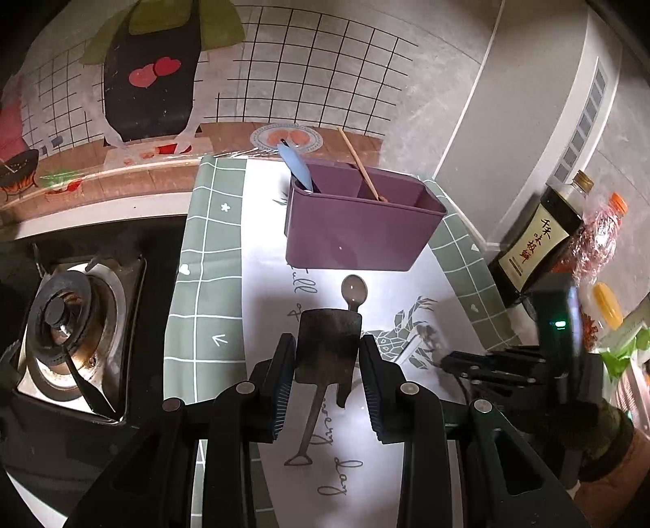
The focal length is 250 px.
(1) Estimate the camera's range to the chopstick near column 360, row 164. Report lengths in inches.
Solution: The chopstick near column 360, row 164 sits about 11 in away.
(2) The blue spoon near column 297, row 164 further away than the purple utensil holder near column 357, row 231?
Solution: No.
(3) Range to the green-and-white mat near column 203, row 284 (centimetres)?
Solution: That's 25 cm.
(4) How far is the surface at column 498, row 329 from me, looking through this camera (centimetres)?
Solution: Close to 31 cm.
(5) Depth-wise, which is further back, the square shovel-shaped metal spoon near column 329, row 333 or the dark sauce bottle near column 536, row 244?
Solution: The more distant is the dark sauce bottle.
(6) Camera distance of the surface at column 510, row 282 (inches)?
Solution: Its depth is about 13 in.
